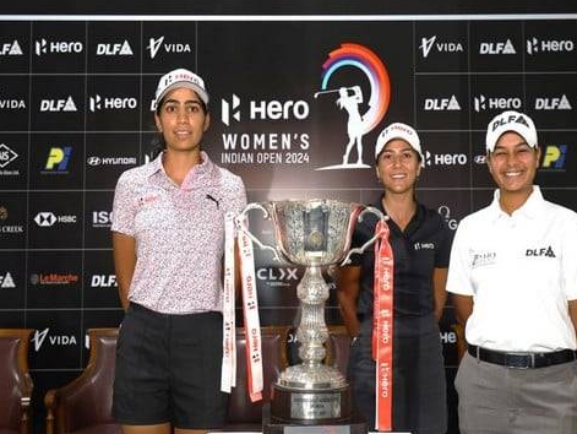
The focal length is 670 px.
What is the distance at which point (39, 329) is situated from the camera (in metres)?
3.70

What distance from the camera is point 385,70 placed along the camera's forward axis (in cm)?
376

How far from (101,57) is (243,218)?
258 centimetres

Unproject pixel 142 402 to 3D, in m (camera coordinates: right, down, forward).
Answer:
(-0.42, 0.53, 1.91)

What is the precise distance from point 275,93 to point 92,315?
160cm

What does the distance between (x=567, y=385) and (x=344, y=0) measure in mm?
2702

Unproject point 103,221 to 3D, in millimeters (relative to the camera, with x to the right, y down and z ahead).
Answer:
(-1031, 24, 3751)

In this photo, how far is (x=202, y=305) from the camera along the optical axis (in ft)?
6.36

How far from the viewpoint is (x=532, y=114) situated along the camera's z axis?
374cm

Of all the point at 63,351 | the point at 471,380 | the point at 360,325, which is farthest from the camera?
the point at 63,351

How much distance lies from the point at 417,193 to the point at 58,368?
2205mm

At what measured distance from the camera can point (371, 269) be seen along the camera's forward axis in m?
2.26

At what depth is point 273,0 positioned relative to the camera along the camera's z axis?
3806 millimetres

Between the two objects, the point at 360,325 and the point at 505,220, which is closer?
the point at 505,220

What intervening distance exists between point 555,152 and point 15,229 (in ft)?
9.99

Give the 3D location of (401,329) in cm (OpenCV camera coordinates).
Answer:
(37, 37, 218)

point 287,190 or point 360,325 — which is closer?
point 360,325

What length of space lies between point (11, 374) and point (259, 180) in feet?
5.35

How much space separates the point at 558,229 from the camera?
5.80ft

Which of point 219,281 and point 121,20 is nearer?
point 219,281

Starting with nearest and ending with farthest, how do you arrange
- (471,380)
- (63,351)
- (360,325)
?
(471,380)
(360,325)
(63,351)

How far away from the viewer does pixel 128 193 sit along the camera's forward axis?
2.05m

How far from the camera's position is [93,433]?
3.09m
